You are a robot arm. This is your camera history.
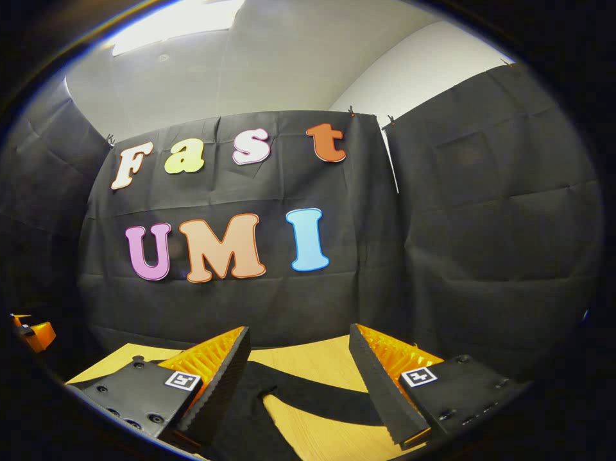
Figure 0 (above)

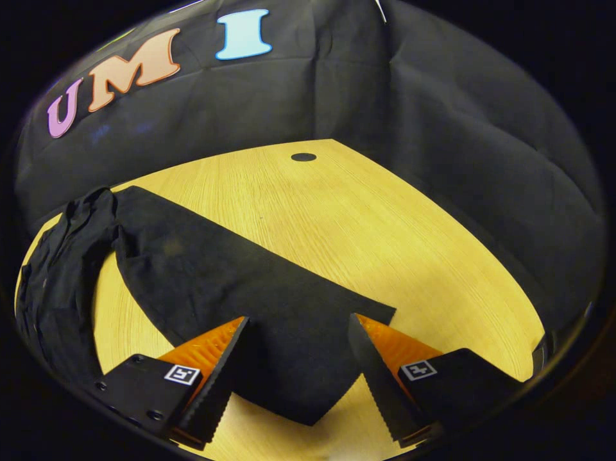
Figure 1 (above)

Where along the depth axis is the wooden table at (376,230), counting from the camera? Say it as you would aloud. Two hundred forty-two millimetres.
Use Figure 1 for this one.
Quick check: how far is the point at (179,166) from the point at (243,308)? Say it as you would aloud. Four hundred ninety-three millimetres.
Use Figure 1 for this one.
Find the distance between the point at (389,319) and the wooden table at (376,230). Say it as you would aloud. One hundred twenty-two millimetres.
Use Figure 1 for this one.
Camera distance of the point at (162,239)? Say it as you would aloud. Two hundred nineteen millimetres.
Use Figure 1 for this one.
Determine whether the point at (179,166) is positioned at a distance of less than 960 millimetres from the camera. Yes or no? Yes.
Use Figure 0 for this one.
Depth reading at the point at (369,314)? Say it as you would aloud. Eight hundred fifty-four millimetres.
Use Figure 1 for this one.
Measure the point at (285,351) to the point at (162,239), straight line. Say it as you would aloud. Two hundred nine millimetres.
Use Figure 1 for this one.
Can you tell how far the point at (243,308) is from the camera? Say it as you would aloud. One hundred fifty-eight millimetres.
